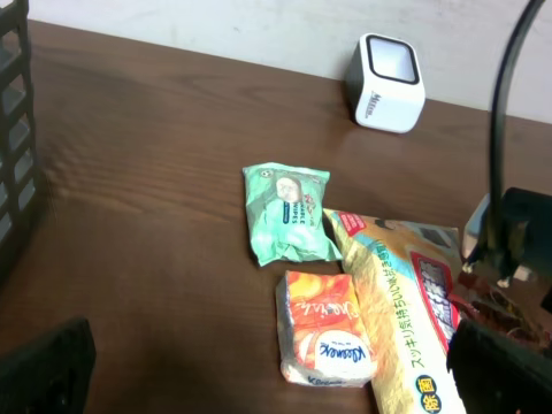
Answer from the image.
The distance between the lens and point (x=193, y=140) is 39.0 cm.
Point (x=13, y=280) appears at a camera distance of 23.5 cm.
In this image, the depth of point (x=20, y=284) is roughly 23.3 cm.
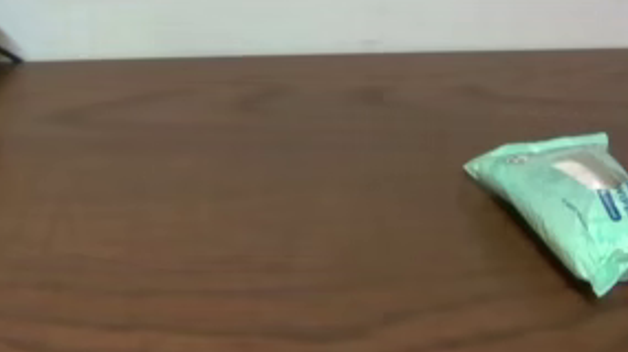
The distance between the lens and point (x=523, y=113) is 52.5 cm.
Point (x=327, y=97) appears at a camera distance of 53.4 cm.
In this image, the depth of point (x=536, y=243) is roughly 41.3 cm.
